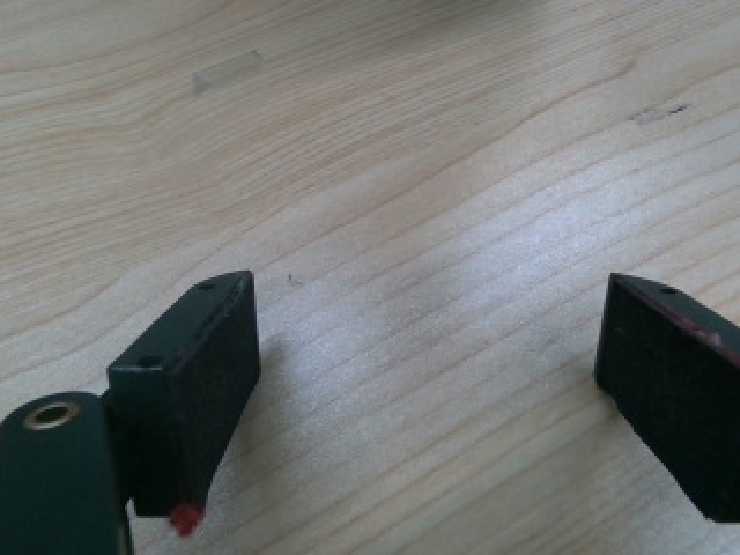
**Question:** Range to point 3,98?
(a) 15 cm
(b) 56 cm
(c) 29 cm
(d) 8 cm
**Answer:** (a) 15 cm

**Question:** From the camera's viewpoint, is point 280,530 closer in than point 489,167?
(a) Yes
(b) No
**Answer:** (a) Yes

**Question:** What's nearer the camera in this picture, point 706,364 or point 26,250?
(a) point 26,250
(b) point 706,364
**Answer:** (b) point 706,364

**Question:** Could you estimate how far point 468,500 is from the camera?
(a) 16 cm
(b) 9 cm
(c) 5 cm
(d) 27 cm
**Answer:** (b) 9 cm

